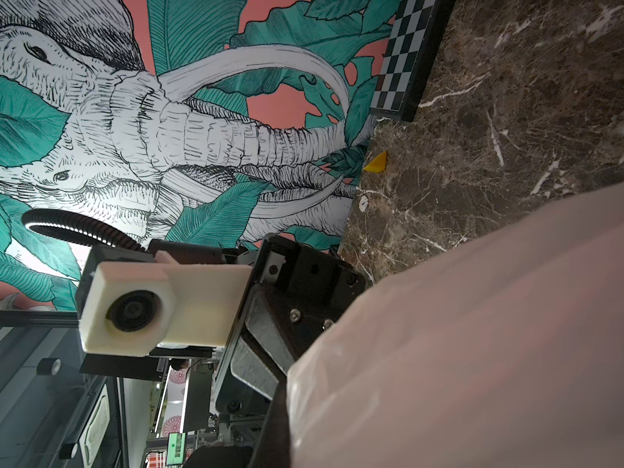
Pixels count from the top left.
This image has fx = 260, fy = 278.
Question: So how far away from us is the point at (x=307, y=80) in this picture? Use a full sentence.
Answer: Seen from the camera, the point at (x=307, y=80) lies at a depth of 63.5 cm.

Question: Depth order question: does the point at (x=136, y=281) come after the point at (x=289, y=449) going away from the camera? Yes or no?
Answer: yes

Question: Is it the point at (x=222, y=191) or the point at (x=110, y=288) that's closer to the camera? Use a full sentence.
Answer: Of the point at (x=222, y=191) and the point at (x=110, y=288), the camera is closer to the point at (x=110, y=288).

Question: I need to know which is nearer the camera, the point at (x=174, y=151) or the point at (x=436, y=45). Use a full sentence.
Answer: The point at (x=174, y=151) and the point at (x=436, y=45) differ in depth, and the closer of them is the point at (x=436, y=45).

